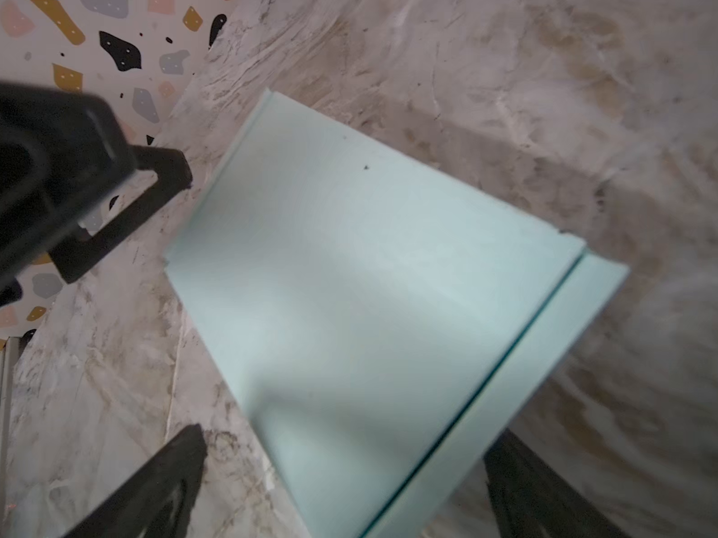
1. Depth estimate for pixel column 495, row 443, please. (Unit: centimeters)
approx. 8.9cm
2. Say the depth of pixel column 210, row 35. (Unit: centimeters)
approx. 39.1cm
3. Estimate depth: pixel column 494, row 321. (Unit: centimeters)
approx. 7.6cm
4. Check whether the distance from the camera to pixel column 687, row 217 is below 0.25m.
yes
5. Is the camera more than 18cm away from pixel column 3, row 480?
yes
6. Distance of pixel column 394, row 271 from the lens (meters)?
approx. 0.092m
